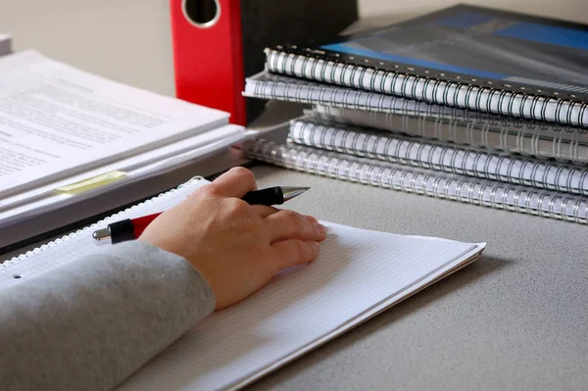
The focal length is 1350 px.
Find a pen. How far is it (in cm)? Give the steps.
Pixel: (143, 221)
Edges: (92, 235), (308, 188)
Size in the image = sqrt((308 - 92)^2 + (235 - 188)^2) = 221 px
Real size ≈ 13.5 cm
Depth = focal length * real size / size in the image = 1350 * 13.5 / 221 = 82.5 cm
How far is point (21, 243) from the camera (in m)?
0.871
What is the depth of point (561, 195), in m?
0.901
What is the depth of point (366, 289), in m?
0.780
